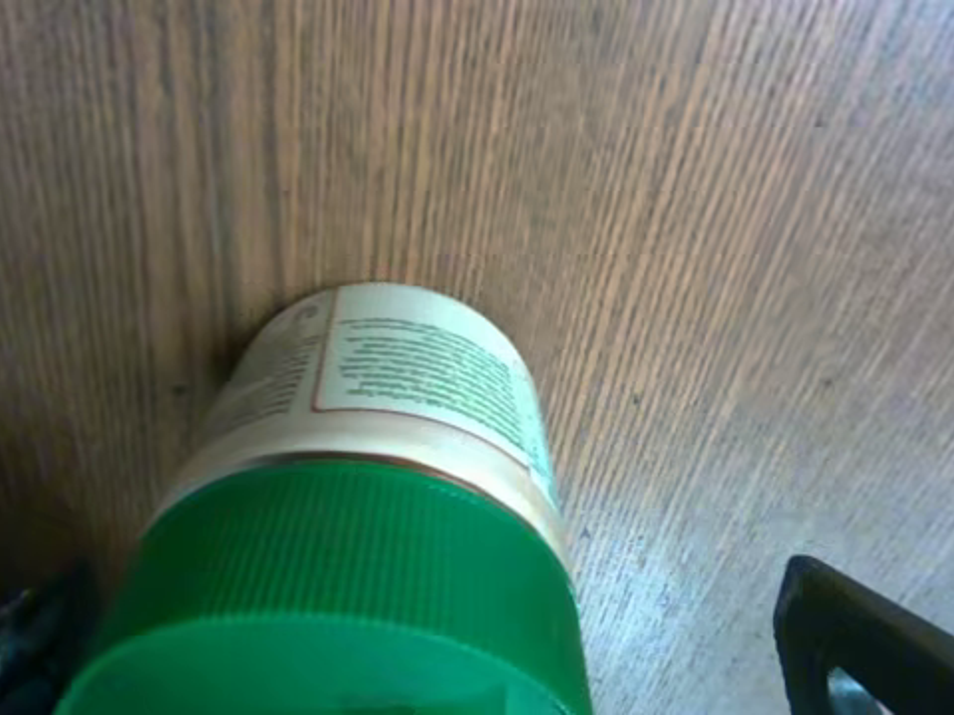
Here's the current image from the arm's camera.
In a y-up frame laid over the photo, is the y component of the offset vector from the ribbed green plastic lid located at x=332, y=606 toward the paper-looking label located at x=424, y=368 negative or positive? positive
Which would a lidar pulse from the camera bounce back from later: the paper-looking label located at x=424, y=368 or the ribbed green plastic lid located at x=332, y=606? the paper-looking label
